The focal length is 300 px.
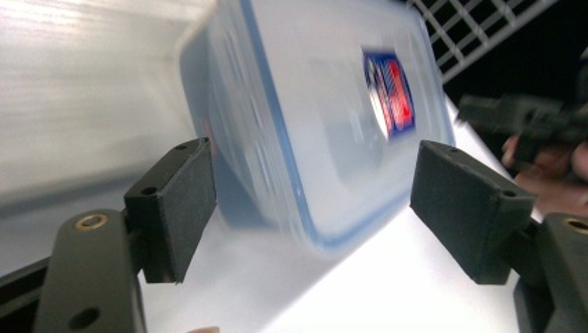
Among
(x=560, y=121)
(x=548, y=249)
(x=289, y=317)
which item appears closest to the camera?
(x=548, y=249)

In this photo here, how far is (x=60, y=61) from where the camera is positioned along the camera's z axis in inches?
5.59

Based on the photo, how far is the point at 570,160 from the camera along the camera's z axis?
0.24m

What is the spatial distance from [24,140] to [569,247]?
0.17 m

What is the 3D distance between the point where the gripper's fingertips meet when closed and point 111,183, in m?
0.10

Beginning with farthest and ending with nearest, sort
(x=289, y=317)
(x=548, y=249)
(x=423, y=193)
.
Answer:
(x=289, y=317) > (x=423, y=193) > (x=548, y=249)

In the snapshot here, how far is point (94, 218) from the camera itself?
0.07 m

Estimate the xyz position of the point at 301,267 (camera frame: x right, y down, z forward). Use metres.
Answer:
(0.004, 0.060, 0.180)

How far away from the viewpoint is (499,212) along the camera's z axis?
74 millimetres

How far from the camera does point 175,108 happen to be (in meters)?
0.17

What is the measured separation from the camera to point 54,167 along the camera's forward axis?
11.9cm

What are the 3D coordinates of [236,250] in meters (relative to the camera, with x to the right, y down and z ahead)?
(-0.031, 0.045, 0.161)

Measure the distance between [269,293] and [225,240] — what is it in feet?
0.12

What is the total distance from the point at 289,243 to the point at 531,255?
13.0 cm

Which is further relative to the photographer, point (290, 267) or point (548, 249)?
point (290, 267)

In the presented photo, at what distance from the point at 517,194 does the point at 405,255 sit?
18.8 centimetres

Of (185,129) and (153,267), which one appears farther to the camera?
(185,129)

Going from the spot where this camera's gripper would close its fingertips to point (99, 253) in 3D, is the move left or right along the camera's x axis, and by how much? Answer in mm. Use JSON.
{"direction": "left", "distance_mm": 43}

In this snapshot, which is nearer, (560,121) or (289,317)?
(289,317)

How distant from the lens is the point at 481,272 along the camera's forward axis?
0.267 ft

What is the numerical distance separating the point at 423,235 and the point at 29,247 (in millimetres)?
278

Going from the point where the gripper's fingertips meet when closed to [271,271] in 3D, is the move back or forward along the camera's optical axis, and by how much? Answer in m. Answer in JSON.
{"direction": "forward", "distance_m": 0.059}

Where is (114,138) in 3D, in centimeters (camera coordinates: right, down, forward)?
(-8.4, -1.3, 14.0)

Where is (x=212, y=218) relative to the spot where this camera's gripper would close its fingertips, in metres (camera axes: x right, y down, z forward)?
(-0.048, 0.033, 0.054)

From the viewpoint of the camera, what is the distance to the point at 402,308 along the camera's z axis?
213mm

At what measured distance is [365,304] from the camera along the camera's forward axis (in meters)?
0.19

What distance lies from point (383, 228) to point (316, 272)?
0.288 feet
